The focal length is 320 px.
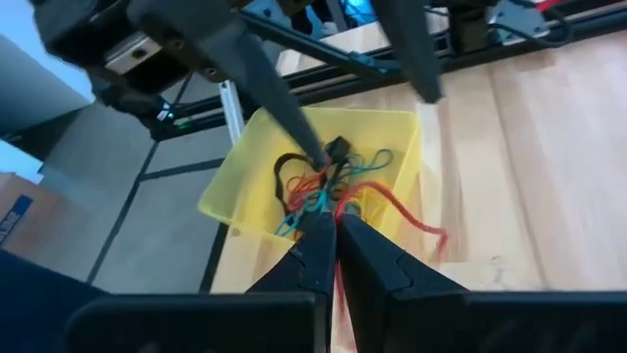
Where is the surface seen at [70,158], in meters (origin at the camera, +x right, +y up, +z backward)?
(-2.248, 0.166, -2.927)

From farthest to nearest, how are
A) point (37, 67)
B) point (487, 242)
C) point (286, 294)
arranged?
point (37, 67)
point (487, 242)
point (286, 294)

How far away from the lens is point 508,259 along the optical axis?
0.986 feet

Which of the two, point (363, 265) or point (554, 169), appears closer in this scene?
point (363, 265)

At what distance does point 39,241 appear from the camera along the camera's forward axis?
229.4cm

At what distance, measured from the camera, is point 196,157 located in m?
2.079

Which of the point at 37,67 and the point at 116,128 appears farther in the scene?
the point at 37,67

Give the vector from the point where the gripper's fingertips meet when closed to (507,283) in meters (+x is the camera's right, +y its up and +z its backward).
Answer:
(0.170, -0.081, -0.181)

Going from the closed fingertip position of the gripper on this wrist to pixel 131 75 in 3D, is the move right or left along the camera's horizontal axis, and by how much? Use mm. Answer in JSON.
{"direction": "left", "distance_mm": 95}

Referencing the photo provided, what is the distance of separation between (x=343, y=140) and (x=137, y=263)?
1731 millimetres

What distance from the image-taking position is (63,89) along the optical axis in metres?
3.353

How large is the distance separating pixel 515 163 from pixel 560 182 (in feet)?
0.149

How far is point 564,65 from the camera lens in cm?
39.0

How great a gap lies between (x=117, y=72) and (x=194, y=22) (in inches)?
2.08

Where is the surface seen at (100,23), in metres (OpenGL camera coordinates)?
(-0.083, 0.060, -0.123)

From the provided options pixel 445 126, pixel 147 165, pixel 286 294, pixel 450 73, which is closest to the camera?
pixel 286 294

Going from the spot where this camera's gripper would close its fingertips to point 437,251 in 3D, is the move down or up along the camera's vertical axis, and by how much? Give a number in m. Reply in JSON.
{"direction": "down", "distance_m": 0.060}

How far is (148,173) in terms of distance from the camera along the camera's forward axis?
2.218 m

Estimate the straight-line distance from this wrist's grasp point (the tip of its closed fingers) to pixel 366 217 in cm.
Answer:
28.5

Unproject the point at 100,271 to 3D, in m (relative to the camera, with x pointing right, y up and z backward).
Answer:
(-1.241, -0.557, -1.850)

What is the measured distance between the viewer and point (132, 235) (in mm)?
1906

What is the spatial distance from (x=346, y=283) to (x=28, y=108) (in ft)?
15.399

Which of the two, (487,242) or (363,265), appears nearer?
(363,265)

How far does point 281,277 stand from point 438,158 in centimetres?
36.9

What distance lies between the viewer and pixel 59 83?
10.827 feet

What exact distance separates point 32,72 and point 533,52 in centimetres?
425.1

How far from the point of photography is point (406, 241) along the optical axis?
35.2 centimetres
